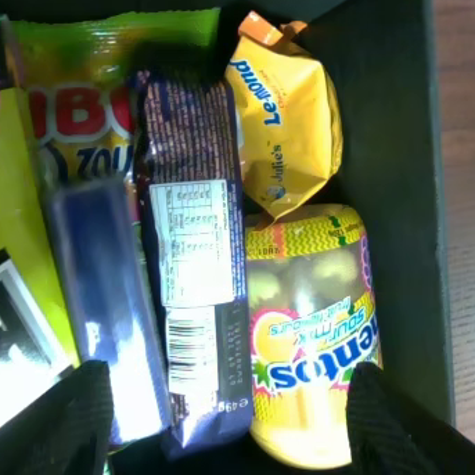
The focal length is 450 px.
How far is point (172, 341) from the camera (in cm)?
14.9
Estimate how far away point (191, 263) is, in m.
0.145
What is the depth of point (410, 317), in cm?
16.2
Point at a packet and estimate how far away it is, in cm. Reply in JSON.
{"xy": [283, 87], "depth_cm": 14.9}
